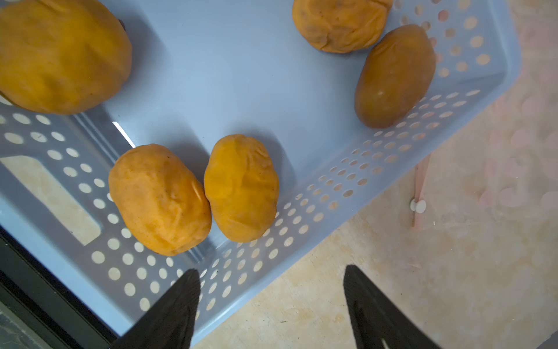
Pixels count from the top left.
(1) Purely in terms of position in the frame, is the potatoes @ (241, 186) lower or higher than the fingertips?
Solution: Higher.
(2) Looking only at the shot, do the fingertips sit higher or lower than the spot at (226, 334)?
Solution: Higher.
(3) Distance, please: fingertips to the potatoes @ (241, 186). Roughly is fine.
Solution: 0.07 m.
